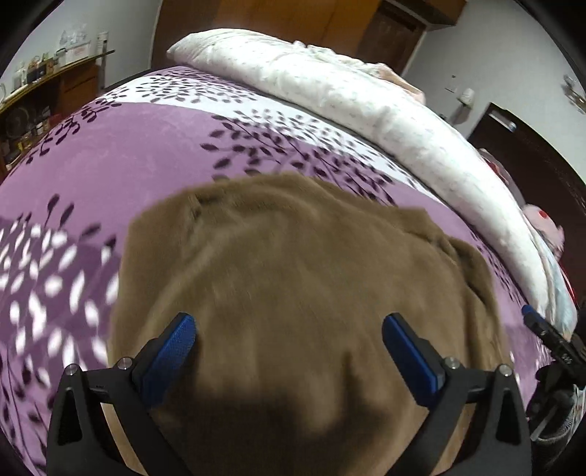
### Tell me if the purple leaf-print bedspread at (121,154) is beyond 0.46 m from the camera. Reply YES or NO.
NO

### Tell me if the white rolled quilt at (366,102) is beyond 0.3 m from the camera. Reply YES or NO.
YES

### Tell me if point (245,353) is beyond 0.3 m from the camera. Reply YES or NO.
NO

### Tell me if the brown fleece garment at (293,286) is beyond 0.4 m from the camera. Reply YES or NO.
NO

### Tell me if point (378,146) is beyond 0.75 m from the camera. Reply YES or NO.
NO

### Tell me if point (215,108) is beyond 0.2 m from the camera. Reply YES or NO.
YES

